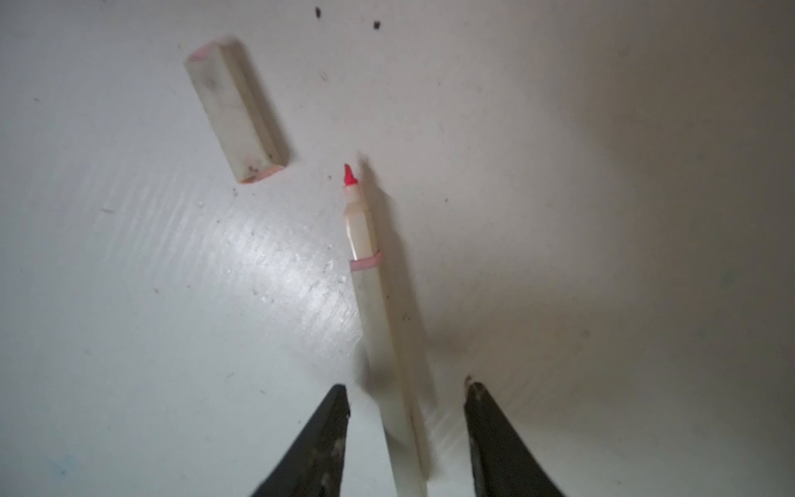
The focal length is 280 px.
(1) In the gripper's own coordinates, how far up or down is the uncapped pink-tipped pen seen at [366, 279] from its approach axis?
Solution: up by 3.9 cm
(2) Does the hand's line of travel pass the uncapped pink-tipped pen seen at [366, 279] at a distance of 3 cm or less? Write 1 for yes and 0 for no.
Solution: 0
